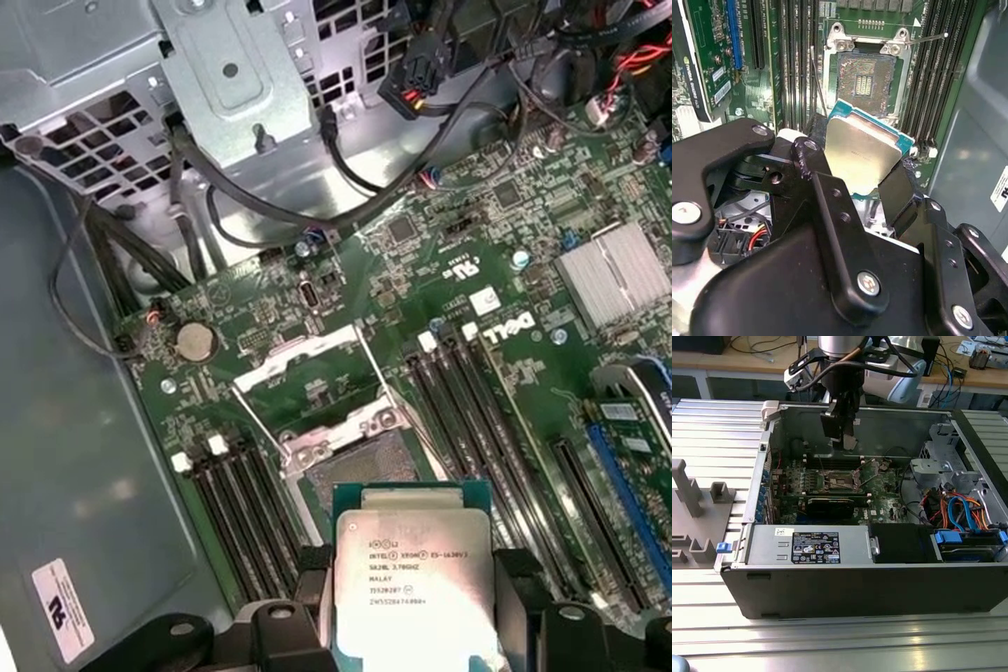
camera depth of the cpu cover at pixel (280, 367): 11.5 in
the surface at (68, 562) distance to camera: 7.6 in
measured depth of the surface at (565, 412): 10.8 in
